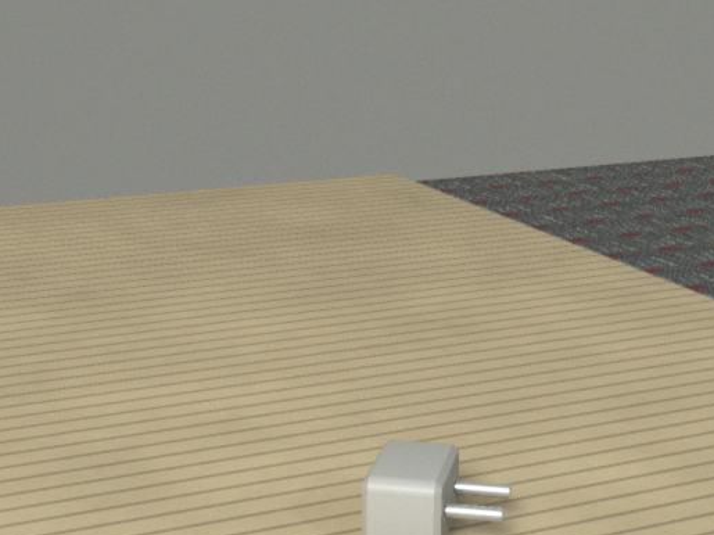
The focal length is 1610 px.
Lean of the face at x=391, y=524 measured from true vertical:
0°
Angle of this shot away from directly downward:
76°
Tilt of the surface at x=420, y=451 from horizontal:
0°
